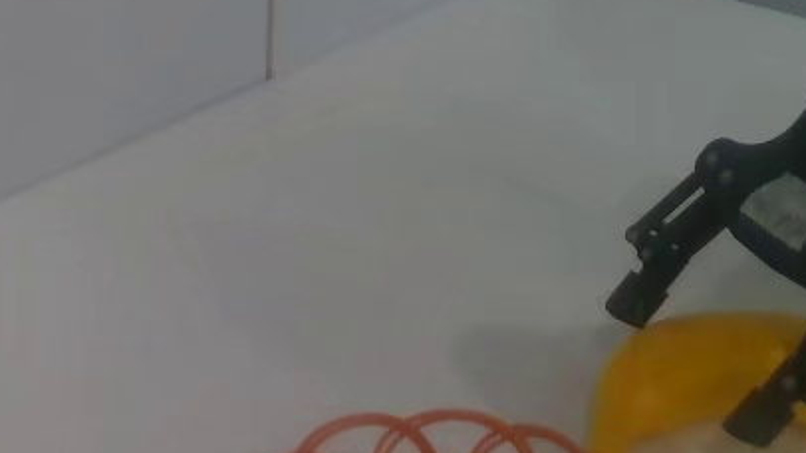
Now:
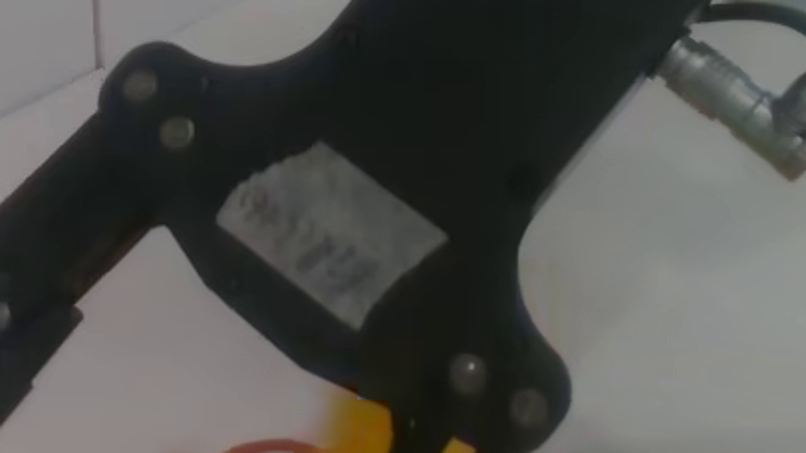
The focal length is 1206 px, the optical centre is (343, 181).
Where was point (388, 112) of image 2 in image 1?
moved
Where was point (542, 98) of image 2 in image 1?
moved
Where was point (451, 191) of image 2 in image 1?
moved
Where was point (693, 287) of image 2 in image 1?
out of view
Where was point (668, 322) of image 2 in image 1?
out of view
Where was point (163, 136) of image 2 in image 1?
moved
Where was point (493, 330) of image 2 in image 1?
moved
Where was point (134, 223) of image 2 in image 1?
moved
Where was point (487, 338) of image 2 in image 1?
moved
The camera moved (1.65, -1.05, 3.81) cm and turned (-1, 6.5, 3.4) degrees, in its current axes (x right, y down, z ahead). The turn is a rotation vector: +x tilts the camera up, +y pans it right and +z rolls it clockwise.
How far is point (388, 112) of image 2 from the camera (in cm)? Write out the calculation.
Match in image 1: it moved, so can't triangulate
Depth ≈ 18.7 cm
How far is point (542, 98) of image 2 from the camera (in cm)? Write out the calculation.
Match in image 1: it moved, so can't triangulate
Depth ≈ 18.7 cm
